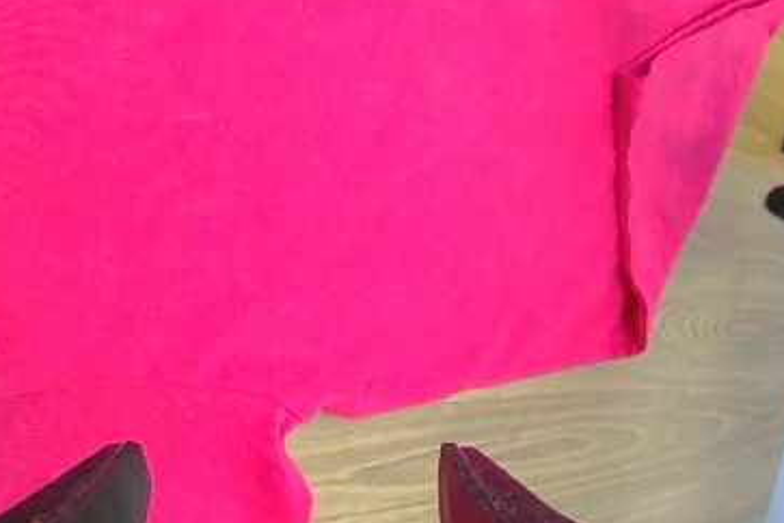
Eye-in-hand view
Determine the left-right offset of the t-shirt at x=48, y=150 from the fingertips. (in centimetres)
Left: 6.4 centimetres
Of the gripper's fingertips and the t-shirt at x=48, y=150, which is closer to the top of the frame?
The t-shirt at x=48, y=150
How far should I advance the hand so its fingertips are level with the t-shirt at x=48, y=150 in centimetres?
9.6 centimetres
